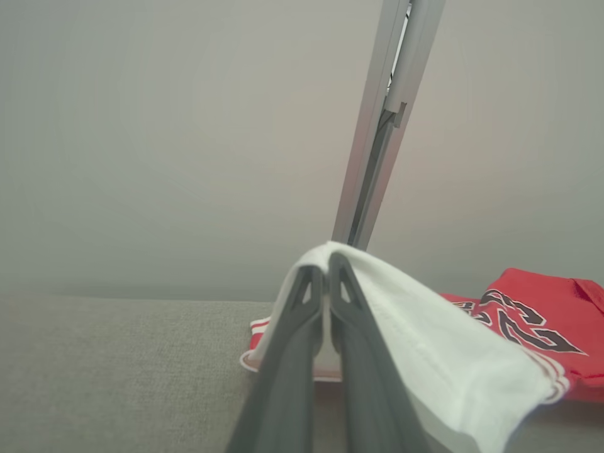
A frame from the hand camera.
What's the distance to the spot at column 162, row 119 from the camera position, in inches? 16.4 in
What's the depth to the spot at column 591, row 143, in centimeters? 45.1 cm
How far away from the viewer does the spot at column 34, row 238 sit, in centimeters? 50.4 cm
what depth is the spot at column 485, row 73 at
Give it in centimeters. 40.2 cm
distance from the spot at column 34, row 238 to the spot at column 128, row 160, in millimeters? 219 mm
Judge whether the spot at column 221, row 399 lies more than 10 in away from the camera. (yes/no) no
